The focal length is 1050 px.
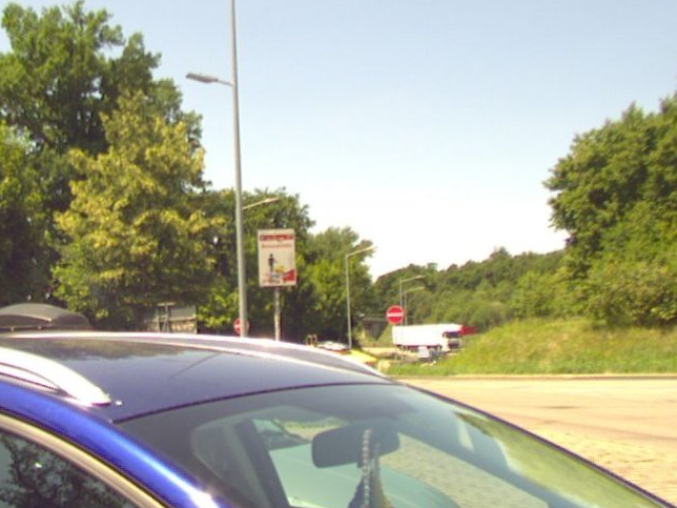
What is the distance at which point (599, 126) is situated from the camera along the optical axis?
54.8 metres

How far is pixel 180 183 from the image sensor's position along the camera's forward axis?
80.2ft

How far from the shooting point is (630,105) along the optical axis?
53333mm

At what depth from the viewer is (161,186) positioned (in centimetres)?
2453

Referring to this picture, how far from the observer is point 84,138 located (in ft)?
237

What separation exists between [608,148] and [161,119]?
3181cm

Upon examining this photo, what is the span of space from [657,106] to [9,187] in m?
33.4

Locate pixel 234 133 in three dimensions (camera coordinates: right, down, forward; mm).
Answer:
(-2734, -3035, 27550)

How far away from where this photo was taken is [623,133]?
52.8m

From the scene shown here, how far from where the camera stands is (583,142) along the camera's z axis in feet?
182

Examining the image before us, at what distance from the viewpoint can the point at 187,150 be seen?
25.4 metres

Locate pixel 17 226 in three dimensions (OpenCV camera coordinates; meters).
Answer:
(-10.92, -0.99, 34.72)

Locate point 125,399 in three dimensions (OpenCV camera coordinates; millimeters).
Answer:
(-503, 334, 2445)

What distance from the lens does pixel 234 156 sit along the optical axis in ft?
90.3

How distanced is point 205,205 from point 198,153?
3.99 ft

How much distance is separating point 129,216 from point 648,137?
33315 mm
